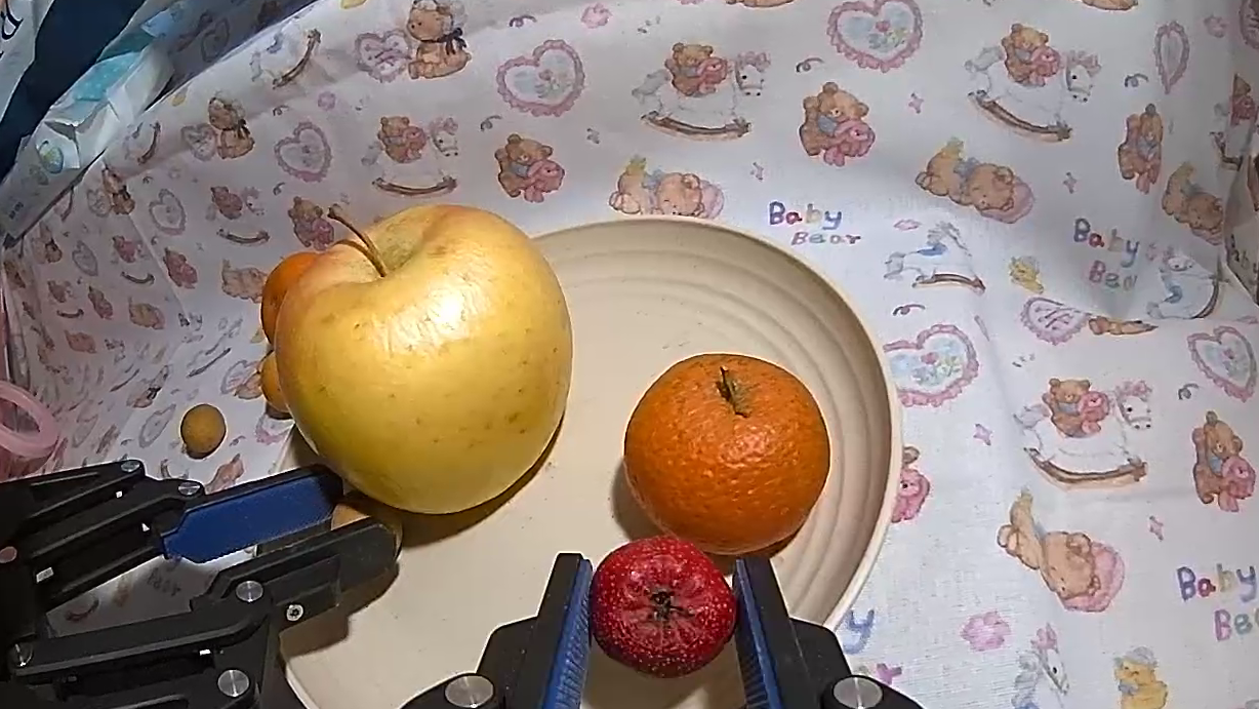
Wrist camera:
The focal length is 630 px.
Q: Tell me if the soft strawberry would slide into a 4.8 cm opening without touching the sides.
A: yep
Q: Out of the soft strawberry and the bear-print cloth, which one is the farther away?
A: bear-print cloth
